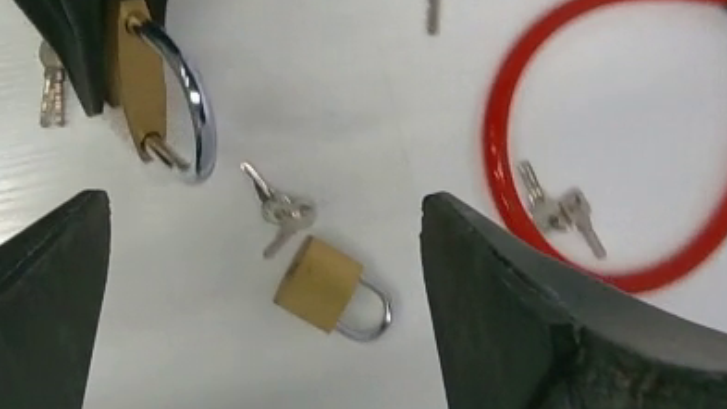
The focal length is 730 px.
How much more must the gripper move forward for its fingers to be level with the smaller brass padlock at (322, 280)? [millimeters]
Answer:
82
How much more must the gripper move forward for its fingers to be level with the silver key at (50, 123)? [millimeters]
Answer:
132
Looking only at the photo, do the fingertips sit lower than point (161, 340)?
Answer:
no
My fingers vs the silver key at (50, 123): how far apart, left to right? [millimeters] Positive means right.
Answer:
-100
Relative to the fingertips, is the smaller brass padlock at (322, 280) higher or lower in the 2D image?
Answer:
lower
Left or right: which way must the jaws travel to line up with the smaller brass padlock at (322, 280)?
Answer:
right
